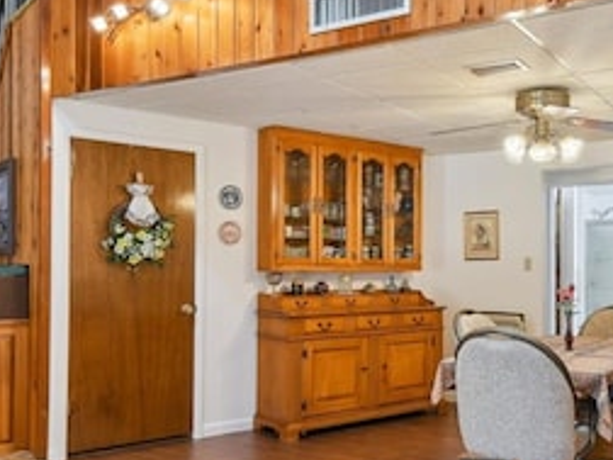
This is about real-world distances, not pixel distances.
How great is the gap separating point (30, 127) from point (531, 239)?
3.98 m

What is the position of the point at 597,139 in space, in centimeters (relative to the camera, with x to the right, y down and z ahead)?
(235, -72, 573)

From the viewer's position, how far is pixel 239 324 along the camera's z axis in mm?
5705

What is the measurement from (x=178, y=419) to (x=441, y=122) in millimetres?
2850

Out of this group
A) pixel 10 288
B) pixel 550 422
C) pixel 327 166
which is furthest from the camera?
pixel 327 166

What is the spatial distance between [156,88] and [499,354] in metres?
2.73

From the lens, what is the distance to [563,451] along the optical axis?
9.89 feet

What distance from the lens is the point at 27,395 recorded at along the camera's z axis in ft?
16.6

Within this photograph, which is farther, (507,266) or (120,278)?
(507,266)

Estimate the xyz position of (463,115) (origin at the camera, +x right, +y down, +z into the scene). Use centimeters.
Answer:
(111, -79, 510)

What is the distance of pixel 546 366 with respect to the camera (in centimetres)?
302

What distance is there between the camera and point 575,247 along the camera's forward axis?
20.3 ft

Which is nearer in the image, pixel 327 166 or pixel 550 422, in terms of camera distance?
pixel 550 422

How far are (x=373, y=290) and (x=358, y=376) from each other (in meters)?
0.85

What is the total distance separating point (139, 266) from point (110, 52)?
1435mm

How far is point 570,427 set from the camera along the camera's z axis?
3.00 m

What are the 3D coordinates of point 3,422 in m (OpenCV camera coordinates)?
(-1.90, 1.25, 5.04)

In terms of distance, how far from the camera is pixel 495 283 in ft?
21.5

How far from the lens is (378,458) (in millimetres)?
4713

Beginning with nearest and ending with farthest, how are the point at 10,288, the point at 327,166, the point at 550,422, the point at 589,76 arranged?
the point at 550,422, the point at 589,76, the point at 10,288, the point at 327,166

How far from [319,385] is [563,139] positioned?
2503 millimetres

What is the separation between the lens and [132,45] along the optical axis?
4.57m

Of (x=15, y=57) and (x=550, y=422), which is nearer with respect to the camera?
(x=550, y=422)
